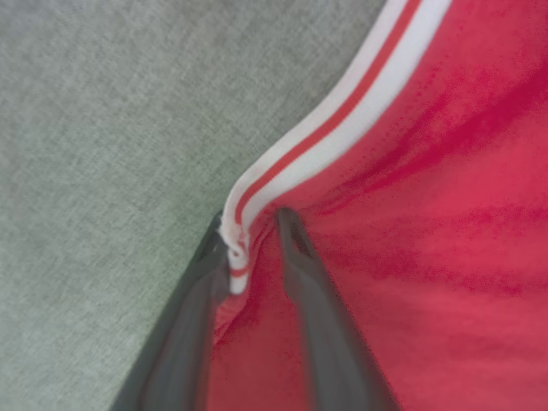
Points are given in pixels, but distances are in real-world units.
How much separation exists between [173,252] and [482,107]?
108 millimetres

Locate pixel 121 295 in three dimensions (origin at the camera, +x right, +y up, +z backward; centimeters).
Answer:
(-5.9, -3.5, -10.7)

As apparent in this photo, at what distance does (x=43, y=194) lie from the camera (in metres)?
0.096

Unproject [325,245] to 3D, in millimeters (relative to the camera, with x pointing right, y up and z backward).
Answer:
(17, -13, -94)

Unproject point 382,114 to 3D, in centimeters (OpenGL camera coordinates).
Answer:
(3.1, 2.6, -8.0)

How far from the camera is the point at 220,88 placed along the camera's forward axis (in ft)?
0.259

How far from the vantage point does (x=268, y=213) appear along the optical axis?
0.093 metres

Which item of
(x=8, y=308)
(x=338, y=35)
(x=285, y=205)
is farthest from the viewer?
(x=8, y=308)

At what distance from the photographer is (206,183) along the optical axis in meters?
0.089

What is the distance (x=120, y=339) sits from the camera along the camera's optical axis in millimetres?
114

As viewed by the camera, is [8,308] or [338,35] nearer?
[338,35]

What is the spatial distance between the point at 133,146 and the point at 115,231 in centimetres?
3.2

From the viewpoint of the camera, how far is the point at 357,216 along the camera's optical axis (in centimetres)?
9.2

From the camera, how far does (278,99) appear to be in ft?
0.258

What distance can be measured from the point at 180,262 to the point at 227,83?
0.204ft

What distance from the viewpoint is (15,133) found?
0.090 metres

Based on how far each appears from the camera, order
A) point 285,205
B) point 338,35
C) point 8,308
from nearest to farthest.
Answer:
point 338,35
point 285,205
point 8,308

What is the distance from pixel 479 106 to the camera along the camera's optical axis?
7.9cm

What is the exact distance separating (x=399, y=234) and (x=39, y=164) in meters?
0.124

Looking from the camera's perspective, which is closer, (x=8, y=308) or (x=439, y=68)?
(x=439, y=68)

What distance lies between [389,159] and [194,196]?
62mm

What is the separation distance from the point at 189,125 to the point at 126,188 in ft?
0.103
